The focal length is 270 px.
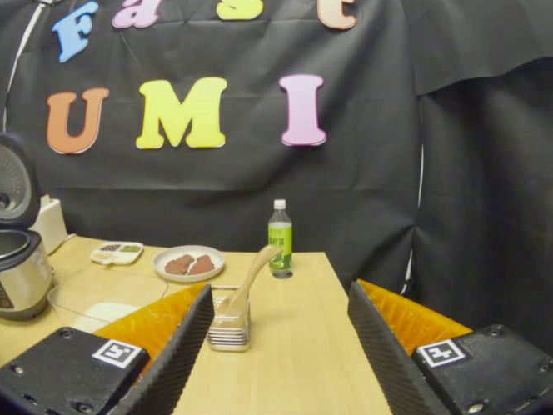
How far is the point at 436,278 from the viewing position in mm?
861

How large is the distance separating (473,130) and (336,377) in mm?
840

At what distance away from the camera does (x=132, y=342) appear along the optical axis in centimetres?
8.3

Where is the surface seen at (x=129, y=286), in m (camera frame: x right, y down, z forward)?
(-0.373, 0.237, 0.578)

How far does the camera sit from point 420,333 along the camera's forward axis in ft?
0.299

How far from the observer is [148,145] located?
91.1cm

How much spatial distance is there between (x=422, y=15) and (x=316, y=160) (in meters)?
0.861

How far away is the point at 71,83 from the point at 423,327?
128.9 cm

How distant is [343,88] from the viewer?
35.23 inches

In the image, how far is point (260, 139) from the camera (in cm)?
94.8

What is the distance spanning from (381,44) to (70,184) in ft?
4.787

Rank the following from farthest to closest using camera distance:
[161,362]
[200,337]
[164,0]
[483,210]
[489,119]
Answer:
1. [164,0]
2. [483,210]
3. [489,119]
4. [200,337]
5. [161,362]

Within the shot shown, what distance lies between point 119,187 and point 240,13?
0.961 metres

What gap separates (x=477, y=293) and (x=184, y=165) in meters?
1.184

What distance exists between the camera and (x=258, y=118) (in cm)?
93.5

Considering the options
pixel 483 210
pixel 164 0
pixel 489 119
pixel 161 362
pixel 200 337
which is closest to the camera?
pixel 161 362

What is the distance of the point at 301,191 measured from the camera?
994mm

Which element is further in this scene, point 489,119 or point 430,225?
point 430,225

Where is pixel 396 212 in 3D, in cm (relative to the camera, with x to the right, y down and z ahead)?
(47.8, 2.9, 98.2)

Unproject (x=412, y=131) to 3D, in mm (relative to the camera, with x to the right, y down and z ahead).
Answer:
(538, -329, 905)

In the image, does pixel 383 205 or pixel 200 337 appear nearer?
pixel 200 337

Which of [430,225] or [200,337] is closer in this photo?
[200,337]

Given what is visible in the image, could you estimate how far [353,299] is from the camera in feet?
0.483
